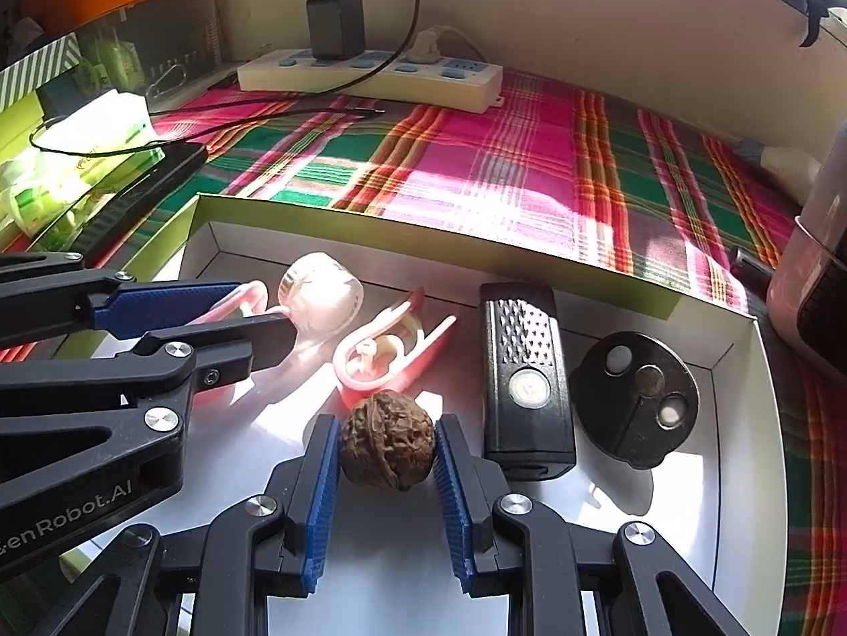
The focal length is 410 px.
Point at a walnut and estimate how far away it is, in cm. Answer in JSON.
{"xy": [387, 444], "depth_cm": 10.6}
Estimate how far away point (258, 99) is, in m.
0.340
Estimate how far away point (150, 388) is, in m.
0.082
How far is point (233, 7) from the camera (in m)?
0.403
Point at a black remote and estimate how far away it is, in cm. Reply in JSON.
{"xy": [526, 382], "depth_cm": 11.6}
